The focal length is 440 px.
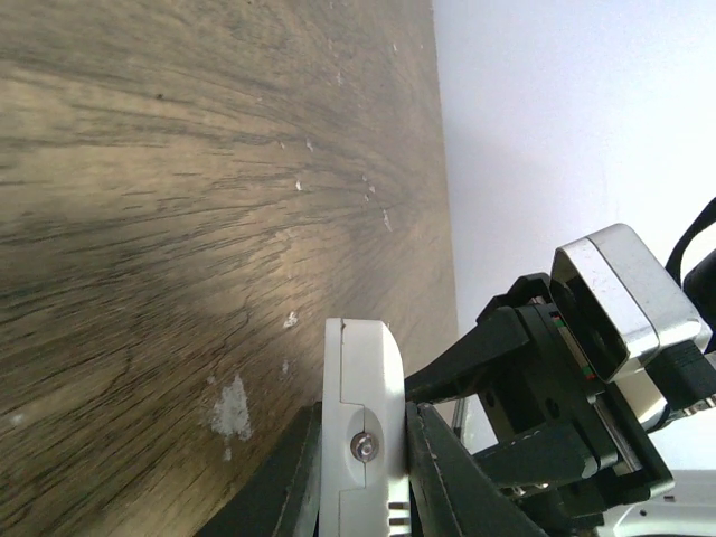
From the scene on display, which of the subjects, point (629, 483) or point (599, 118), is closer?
point (629, 483)

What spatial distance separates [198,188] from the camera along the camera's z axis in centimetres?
11.3

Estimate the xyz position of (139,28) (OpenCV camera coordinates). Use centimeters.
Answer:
(-5.0, -5.4, 9.6)

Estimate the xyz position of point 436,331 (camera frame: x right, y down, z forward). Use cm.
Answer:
(8.4, 6.7, 49.4)

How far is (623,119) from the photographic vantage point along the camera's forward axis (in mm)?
645

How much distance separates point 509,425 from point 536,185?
1.845 ft

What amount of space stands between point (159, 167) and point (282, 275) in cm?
6.2

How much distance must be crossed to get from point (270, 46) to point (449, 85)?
0.61 meters

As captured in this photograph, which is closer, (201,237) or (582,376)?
(201,237)

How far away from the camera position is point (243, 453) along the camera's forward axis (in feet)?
0.41

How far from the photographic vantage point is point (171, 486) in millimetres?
97

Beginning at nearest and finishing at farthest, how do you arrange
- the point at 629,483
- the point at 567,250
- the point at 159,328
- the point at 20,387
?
the point at 20,387 → the point at 159,328 → the point at 567,250 → the point at 629,483

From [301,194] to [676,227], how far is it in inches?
27.21

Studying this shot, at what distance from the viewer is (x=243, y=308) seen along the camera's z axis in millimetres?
129

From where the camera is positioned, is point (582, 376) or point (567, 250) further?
point (582, 376)

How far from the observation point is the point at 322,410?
0.263 ft

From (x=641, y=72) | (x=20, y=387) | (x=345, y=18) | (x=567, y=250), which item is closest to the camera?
(x=20, y=387)

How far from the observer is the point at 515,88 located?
674 mm

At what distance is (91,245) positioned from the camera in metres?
0.08

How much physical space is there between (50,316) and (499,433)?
208mm

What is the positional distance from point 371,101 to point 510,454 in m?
0.22

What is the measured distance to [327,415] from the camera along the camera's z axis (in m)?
0.08

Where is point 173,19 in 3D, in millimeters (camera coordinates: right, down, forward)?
(-47, -62, 107)
